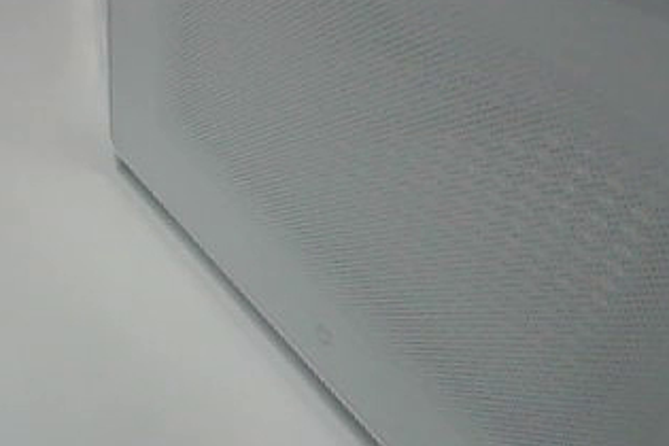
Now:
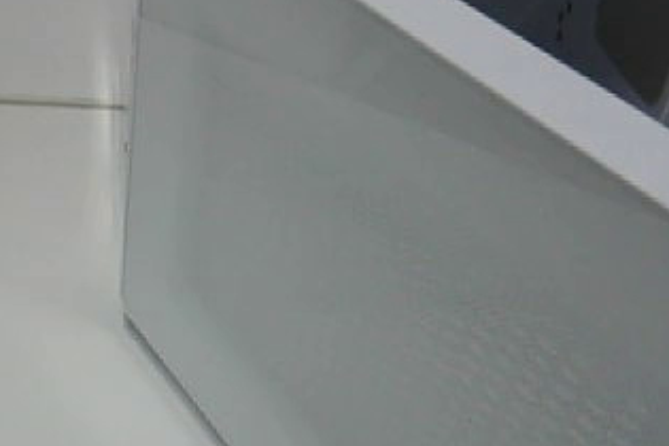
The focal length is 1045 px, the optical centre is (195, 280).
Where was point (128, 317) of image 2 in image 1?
[120, 159]
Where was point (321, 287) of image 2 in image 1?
[317, 102]
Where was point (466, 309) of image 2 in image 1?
[471, 106]
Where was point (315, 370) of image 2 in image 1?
[315, 193]
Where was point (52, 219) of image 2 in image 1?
[35, 65]
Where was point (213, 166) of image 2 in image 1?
out of view
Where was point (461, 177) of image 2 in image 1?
out of view
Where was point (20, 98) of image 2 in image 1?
out of view
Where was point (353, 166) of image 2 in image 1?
out of view
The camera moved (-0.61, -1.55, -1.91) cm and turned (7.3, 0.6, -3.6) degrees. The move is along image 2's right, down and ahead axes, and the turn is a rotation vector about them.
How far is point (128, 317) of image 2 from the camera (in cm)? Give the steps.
Match in image 1: (120, 159)
Lens distortion: small
With the camera's turn undone = (120, 159) rotated by (-7.3, -0.6, 3.6) degrees = (113, 288)
Disparity in y = 288 - 317 = -29 px
Pixels from centre = 288 - 280 = 8 px
Depth = (focal length * move down - pixels from centre * move ahead) / disparity = (1045 * (-1.55) - 8 * (-1.91)) / (-29) = (-1619.75 - (-15.28)) / (-29) = -1604.47 / (-29) = 55.3 cm
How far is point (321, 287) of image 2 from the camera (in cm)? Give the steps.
Match in image 1: (317, 102)
Lens distortion: small
With the camera's turn undone = (317, 102) rotated by (-7.3, -0.6, 3.6) degrees = (311, 244)
Disparity in y = 244 - 287 = -43 px
Pixels from centre = 244 - 280 = -36 px
Depth = (focal length * move down - pixels from centre * move ahead) / disparity = (1045 * (-1.55) - (-36) * (-1.91)) / (-43) = (-1619.75 - 68.76) / (-43) = -1688.51 / (-43) = 39.3 cm
